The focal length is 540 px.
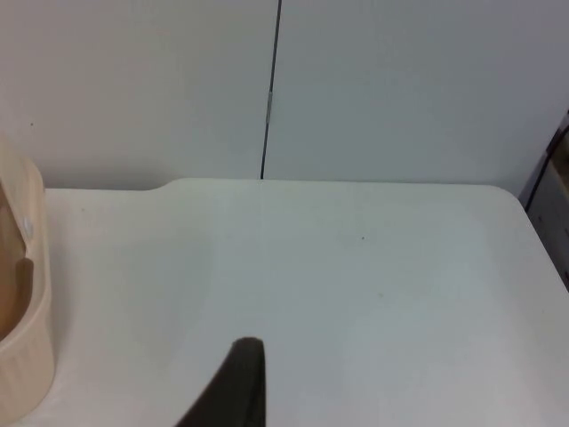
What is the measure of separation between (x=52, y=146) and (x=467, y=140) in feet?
1.831

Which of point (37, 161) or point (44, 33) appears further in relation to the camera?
point (37, 161)

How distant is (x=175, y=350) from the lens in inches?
22.42

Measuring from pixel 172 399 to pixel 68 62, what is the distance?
39.1 cm

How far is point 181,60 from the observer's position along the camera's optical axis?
627 mm

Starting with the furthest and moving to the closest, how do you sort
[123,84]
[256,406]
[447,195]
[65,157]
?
[447,195] → [65,157] → [123,84] → [256,406]

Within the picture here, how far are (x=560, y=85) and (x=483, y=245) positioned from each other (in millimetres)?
225

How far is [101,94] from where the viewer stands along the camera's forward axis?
0.656 metres

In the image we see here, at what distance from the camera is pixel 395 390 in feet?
1.853

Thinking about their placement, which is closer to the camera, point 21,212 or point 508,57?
point 21,212

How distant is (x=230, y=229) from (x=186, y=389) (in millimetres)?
232

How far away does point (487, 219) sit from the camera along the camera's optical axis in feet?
2.545

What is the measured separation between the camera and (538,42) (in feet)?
2.119

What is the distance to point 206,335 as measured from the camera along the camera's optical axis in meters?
0.587

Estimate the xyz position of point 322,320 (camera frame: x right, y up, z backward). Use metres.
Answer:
(0.044, -0.104, -0.617)

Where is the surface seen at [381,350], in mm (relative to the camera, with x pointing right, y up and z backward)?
(108, -133, -598)

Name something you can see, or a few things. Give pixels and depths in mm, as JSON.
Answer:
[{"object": "box wall", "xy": [22, 294], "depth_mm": 443}, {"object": "grey partition wall", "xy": [373, 89], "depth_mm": 677}]

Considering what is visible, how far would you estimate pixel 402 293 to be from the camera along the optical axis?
0.660m
